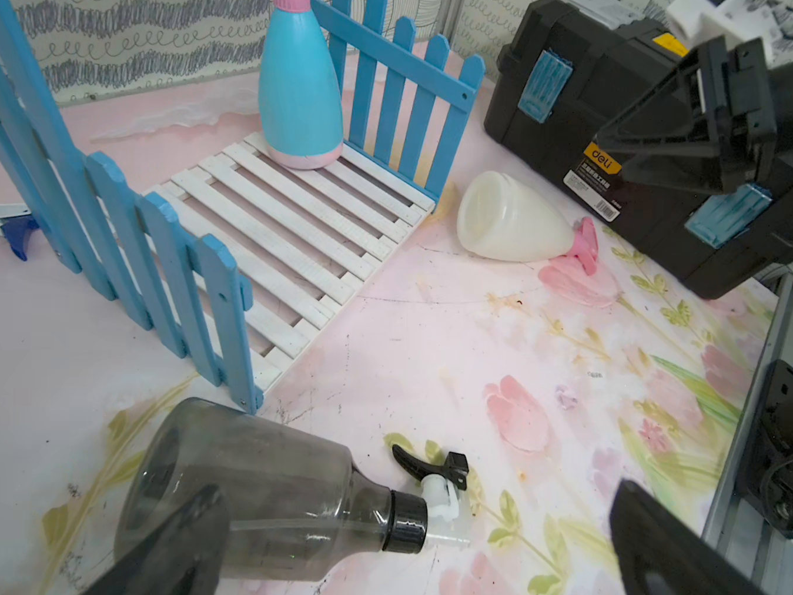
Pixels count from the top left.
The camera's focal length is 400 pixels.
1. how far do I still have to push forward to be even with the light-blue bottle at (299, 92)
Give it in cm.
It's 33.6 centimetres.
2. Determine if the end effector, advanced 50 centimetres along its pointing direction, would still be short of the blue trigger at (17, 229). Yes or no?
no
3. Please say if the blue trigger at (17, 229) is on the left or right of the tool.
It's left for the blue trigger at (17, 229).
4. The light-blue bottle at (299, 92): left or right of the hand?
Pretty sure it's left.
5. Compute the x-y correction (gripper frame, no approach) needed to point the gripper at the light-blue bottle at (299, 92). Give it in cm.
Shift 11.0 centimetres to the left and 6.8 centimetres up.
